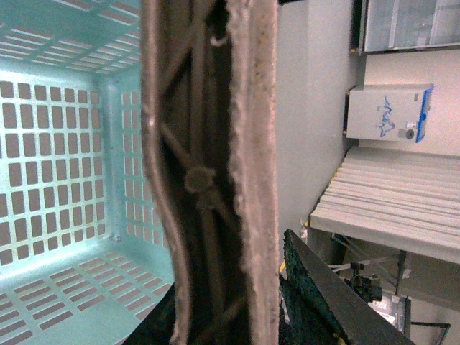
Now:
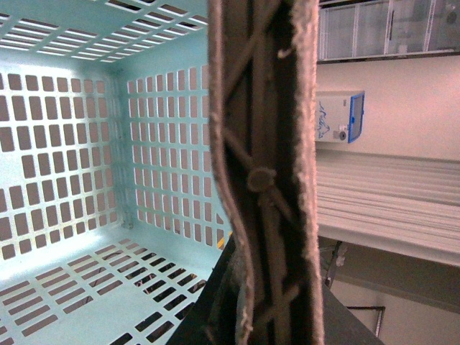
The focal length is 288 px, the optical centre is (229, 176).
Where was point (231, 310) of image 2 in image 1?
on the gripper
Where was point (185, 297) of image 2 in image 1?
hidden
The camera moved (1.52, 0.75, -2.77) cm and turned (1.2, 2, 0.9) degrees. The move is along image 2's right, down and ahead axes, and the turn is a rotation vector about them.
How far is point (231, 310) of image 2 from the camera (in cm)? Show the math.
Match in image 1: it moves with the camera, so can't triangulate
Depth by eye ≈ 6.1 cm
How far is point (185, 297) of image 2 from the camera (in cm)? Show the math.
Match in image 1: hidden, so can't triangulate
Depth by eye ≈ 26.7 cm
